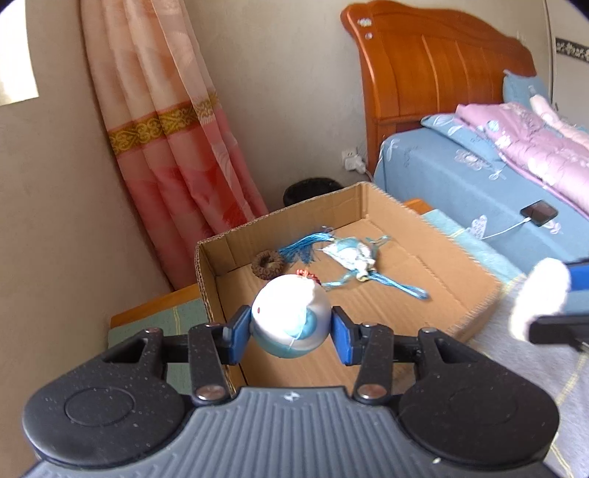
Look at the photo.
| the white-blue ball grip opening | 41 mm. |
